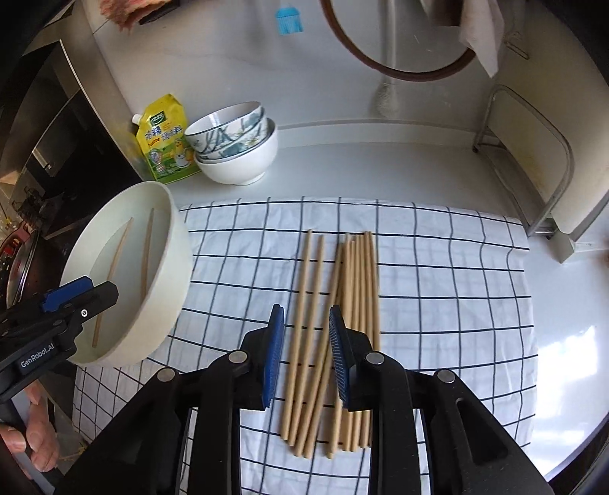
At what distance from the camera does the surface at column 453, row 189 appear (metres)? About 0.30 metres
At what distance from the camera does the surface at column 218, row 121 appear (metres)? About 0.31 metres
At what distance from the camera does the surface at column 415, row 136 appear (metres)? About 0.35 metres
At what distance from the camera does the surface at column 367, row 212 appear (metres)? About 0.27 metres
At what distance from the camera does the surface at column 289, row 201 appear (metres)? About 0.30 metres
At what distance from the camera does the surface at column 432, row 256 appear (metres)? About 0.25 metres
